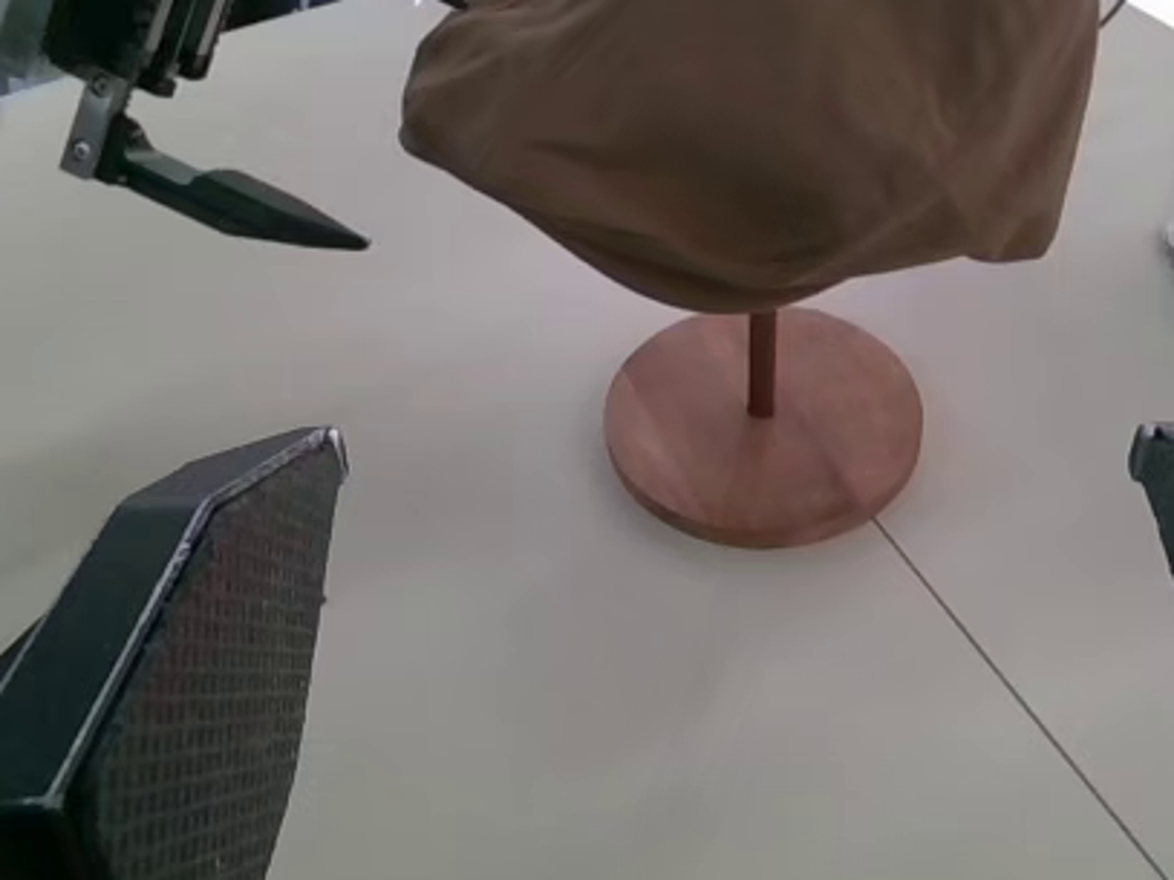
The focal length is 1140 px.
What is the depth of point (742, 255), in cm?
35.4
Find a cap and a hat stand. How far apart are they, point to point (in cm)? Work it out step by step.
Cap: pixel (777, 38), depth ≈ 33.2 cm
Hat stand: pixel (762, 428), depth ≈ 52.1 cm
Gap in the image plane ≈ 12.2 cm
Depth gap = 52.1 - 33.2 = 18.9 cm
Total distance = sqrt(gap in the image plane^2 + depth gap^2) = sqrt(12.2^2 + 18.9^2) = 22.5 cm
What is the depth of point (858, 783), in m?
0.402
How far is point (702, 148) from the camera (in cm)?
34.0
